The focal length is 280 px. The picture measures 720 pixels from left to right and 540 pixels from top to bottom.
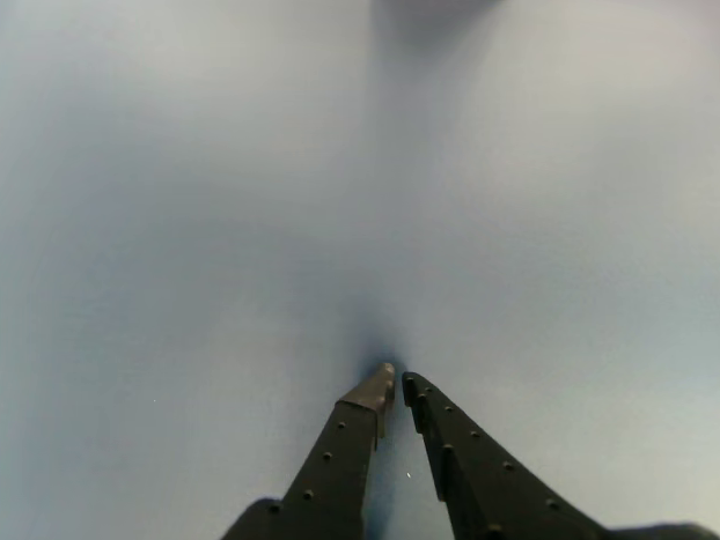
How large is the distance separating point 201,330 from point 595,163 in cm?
19.7

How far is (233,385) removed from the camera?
126mm

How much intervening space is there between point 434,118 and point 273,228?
90 millimetres

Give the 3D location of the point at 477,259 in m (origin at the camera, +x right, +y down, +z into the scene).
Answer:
(0.054, -0.005, 0.132)

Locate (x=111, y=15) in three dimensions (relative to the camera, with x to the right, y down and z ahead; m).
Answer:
(-0.114, -0.117, 0.124)

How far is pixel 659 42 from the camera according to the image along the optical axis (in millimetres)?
142

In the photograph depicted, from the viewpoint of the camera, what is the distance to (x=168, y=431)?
0.124 meters

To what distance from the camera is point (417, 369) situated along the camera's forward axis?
0.132m

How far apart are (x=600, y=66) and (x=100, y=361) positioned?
0.269m

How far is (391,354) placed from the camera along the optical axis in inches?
5.19

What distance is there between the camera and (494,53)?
134 millimetres

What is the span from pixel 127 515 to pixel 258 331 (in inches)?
4.09

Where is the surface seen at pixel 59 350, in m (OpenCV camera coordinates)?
(-0.136, 0.037, 0.122)

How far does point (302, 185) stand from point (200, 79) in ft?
0.222

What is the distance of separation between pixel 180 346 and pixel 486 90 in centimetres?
18.2

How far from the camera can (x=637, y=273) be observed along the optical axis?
136 millimetres

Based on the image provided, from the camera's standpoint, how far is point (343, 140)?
130mm

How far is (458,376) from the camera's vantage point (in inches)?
5.23
